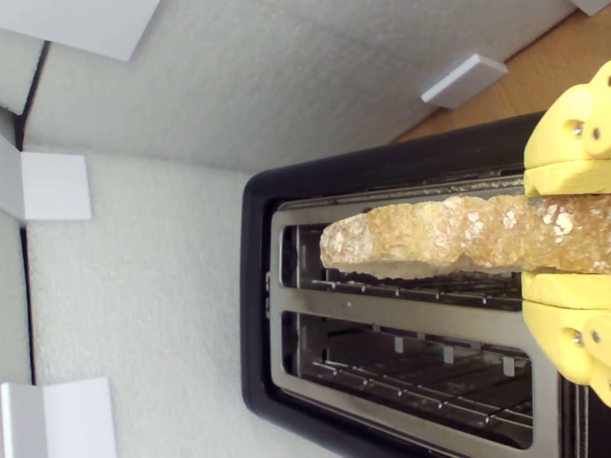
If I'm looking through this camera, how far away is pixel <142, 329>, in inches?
Roughly 19.4in.
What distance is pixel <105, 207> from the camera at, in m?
Depth: 0.520m.
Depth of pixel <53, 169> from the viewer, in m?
About 0.494m.
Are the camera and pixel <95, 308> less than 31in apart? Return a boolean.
True
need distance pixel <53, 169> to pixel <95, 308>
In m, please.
It comes to 0.158m.
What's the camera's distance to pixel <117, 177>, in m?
Its depth is about 0.545m.
